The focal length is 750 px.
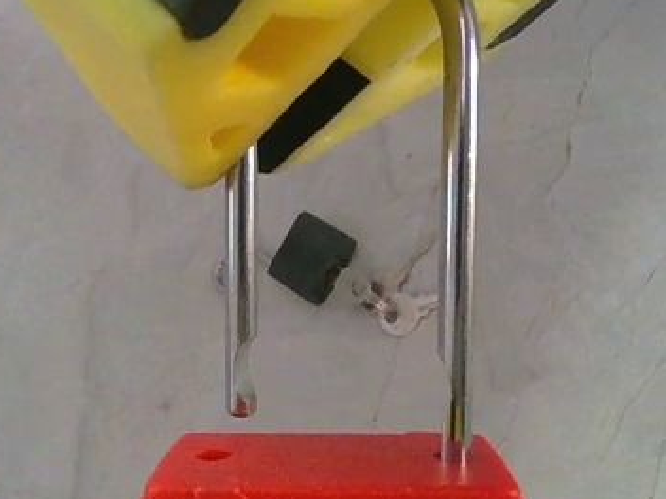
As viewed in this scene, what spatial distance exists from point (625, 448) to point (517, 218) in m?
0.093

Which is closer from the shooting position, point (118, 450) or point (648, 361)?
point (648, 361)

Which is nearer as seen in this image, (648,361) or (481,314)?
(648,361)

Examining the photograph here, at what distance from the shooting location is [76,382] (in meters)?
0.362

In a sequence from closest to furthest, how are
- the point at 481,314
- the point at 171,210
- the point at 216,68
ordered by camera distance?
the point at 216,68
the point at 481,314
the point at 171,210

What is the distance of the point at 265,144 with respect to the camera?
96mm

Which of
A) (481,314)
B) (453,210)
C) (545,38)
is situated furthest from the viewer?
(545,38)

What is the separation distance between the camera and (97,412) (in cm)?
34.7

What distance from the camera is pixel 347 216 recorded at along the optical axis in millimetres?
322

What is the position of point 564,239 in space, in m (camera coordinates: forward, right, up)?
(0.272, 0.084, 0.004)

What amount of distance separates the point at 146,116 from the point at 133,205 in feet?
1.094

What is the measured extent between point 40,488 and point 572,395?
24.9cm

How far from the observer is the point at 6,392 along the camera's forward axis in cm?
38.4

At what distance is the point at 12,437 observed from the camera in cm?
36.9

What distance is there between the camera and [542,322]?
0.263 m

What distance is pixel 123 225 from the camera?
0.389 meters

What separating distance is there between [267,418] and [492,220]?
4.74 inches

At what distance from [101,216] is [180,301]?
8.6cm

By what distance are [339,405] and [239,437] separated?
0.666 feet

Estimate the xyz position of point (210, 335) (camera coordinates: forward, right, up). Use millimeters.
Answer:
(333, -55, -39)

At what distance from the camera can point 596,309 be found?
256mm

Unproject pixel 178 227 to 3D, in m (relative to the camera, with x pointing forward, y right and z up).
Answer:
(0.370, -0.076, 0.010)

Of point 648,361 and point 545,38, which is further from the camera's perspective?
point 545,38
